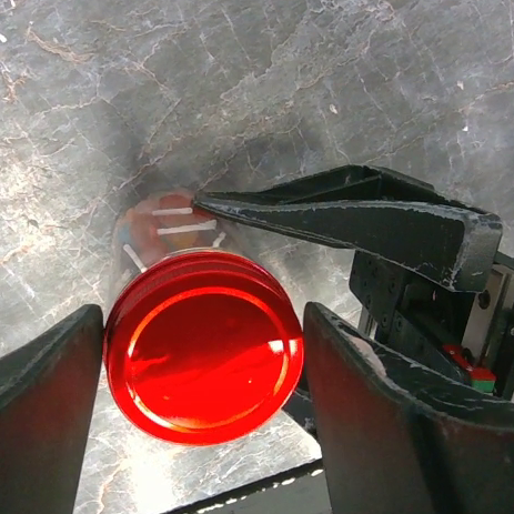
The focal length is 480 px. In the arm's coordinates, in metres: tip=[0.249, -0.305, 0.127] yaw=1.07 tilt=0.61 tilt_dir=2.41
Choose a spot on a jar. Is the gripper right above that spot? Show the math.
Jar: pixel (204, 353)
Spot straight below the gripper: (201, 315)
Error right in the picture ≈ 0.000 m
Error up in the picture ≈ -0.010 m
Picture right, in the arm's axes = (cos(yaw), sin(yaw)) = (cos(1.07), sin(1.07)) = (0.480, 0.877)
Picture up, in the arm's axes = (-sin(yaw), cos(yaw)) = (-0.877, 0.480)
Move = error right · picture right + error up · picture up = 0.000 · (0.480, 0.877) + (-0.010) · (-0.877, 0.480) = (0.009, -0.005) m
Target = tip + move = (0.249, -0.305) + (0.009, -0.005) = (0.258, -0.310) m
Length of the move = √(0.009² + (-0.005)²) = 0.010 m
Lined up (within 0.02 m)? 0.010 < 0.02, so yes
